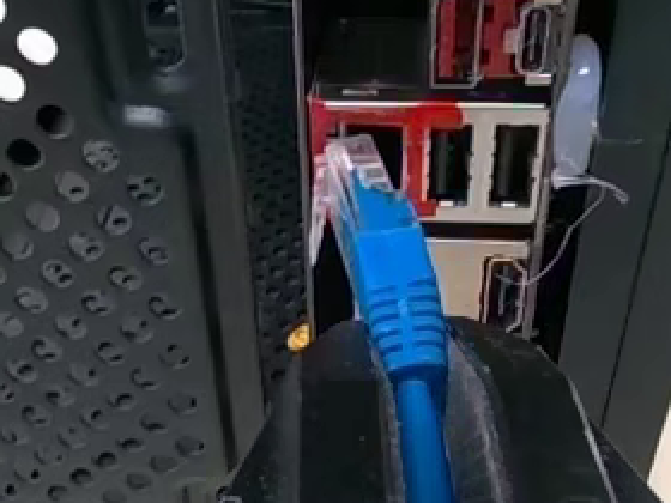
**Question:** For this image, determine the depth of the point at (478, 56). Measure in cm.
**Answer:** About 12.0 cm

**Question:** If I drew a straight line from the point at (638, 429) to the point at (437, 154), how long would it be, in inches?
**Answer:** About 2.4 in

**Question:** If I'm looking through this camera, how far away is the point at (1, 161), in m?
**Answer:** About 0.128 m

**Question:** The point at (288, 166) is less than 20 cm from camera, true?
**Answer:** Yes

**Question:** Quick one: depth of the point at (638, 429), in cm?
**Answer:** About 15.6 cm

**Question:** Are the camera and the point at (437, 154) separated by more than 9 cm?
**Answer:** Yes

